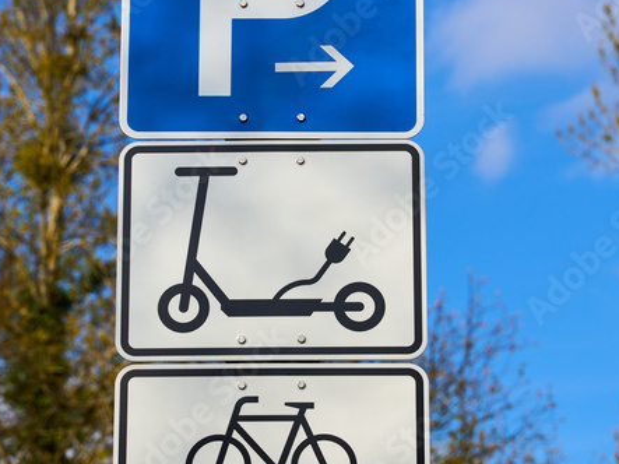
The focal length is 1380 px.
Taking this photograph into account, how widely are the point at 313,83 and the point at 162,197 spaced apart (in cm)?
32

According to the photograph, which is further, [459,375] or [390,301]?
[459,375]

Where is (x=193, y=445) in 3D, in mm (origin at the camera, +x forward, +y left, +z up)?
(2072, 174, -320)

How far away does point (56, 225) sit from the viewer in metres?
17.2

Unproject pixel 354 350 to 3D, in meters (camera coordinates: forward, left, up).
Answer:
(2.09, -0.07, -0.18)

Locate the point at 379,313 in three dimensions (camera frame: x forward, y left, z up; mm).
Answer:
(2141, -108, -126)

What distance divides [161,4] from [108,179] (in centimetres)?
1548

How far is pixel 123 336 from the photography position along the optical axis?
2146 millimetres

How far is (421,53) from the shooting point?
2315 mm

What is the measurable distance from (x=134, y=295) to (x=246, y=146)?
304 millimetres

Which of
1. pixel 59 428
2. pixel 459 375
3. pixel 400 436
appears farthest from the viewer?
pixel 459 375

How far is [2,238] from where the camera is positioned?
13.8 meters

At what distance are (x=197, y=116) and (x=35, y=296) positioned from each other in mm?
13528

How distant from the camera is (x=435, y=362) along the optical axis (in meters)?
17.5

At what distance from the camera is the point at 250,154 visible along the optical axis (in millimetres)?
2230

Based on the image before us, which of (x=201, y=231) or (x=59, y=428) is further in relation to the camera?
(x=59, y=428)

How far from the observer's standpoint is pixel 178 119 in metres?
2.28

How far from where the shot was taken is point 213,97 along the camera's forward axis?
228 cm

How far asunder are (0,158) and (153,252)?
15.0 m

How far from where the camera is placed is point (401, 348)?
6.98ft

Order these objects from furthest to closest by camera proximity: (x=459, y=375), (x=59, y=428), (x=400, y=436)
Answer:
(x=459, y=375)
(x=59, y=428)
(x=400, y=436)

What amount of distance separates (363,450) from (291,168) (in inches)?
18.4
